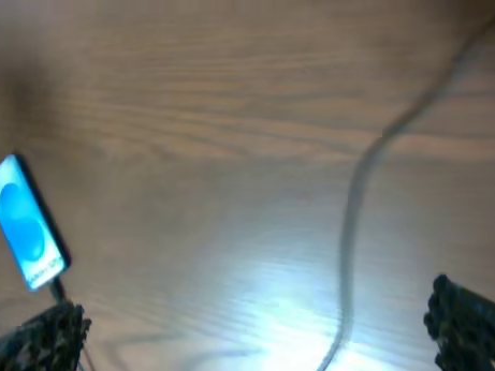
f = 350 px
(1) Is the phone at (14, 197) located at the right of the gripper, in this picture?
Options: No | Yes
Solution: No
(2) Project the fingertip-to-phone vector onto the approach axis: how long is it?
Options: 62 centimeters | 30 centimeters | 7 centimeters | 15 centimeters
Solution: 30 centimeters
